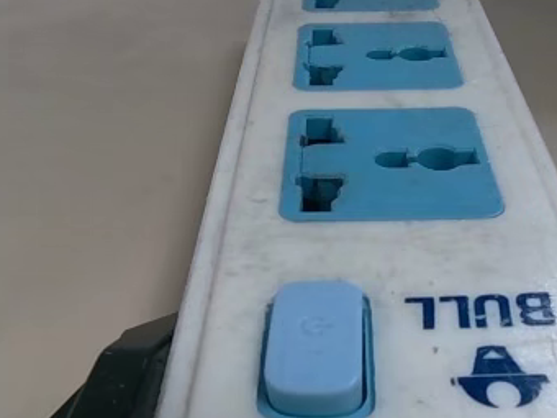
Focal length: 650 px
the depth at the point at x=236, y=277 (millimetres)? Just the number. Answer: 85
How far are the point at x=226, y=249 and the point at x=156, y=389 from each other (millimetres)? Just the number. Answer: 22
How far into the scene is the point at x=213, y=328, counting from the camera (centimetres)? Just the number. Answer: 7.7
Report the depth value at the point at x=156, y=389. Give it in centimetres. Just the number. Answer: 7.5
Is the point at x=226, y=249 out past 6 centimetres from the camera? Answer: yep
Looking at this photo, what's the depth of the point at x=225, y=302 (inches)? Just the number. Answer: 3.2
